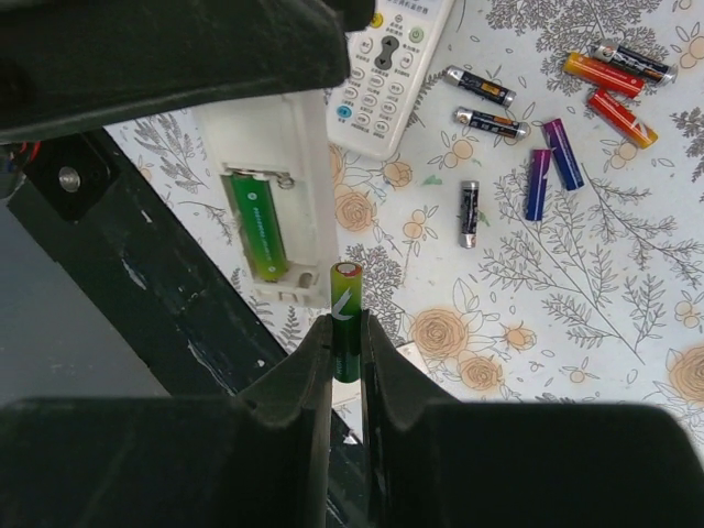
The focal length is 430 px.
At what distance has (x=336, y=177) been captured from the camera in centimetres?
29.6

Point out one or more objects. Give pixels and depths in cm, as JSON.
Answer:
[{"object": "green battery", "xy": [347, 308], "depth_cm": 13.7}, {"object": "remote control", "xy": [292, 143], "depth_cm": 10.7}]

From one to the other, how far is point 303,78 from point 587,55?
23.0 cm

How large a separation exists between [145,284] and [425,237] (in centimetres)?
23.4

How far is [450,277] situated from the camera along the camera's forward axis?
297mm

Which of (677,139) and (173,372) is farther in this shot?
(173,372)

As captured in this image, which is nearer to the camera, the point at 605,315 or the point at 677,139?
the point at 677,139

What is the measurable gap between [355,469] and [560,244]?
24.1 cm

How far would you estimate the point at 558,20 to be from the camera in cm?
24.2

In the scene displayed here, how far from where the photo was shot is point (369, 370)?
102 mm

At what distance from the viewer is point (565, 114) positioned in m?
0.254

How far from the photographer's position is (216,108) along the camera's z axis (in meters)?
0.104

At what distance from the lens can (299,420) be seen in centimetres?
6.3

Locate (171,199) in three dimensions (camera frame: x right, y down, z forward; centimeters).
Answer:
(-14.0, -5.3, 33.1)

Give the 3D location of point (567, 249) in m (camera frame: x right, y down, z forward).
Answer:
(0.137, -0.012, 0.274)

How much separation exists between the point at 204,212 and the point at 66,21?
0.251m

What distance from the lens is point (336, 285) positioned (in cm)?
13.4

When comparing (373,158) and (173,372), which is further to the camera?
(173,372)
